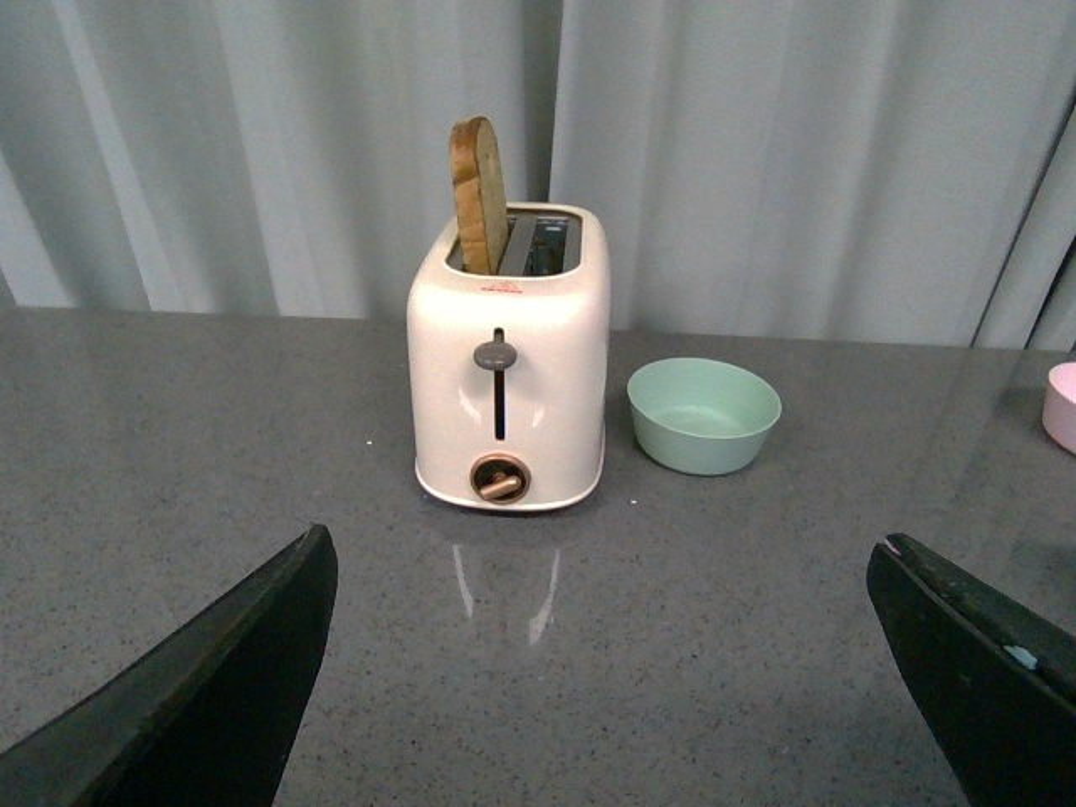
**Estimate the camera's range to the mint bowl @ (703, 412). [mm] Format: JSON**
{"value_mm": 583}

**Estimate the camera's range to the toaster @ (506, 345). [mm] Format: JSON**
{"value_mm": 377}

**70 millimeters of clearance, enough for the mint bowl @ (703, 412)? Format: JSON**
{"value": false}

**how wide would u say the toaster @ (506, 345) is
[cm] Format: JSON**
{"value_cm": 12.1}

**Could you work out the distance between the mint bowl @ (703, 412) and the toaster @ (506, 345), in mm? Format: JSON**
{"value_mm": 265}

